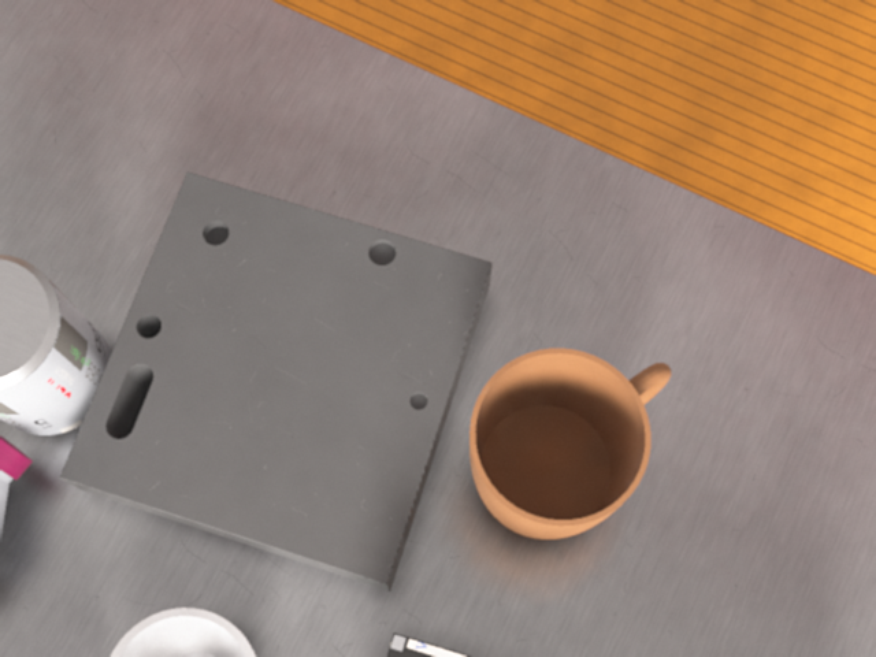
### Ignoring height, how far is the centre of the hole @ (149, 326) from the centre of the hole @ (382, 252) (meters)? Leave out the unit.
0.139

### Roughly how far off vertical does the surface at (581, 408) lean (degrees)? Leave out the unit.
7

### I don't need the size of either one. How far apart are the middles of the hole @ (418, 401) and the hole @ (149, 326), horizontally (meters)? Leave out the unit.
0.159

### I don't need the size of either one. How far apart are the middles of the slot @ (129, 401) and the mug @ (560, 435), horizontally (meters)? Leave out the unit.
0.234

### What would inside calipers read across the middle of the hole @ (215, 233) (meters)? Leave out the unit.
0.016

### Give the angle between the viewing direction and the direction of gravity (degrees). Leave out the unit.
17

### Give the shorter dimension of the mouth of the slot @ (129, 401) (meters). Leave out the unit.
0.016

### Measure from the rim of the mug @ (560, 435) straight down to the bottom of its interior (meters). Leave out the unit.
0.093

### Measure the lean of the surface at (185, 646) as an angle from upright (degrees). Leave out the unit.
40

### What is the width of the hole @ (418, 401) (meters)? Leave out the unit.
0.010

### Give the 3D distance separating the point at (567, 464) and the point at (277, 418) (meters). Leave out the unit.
0.167

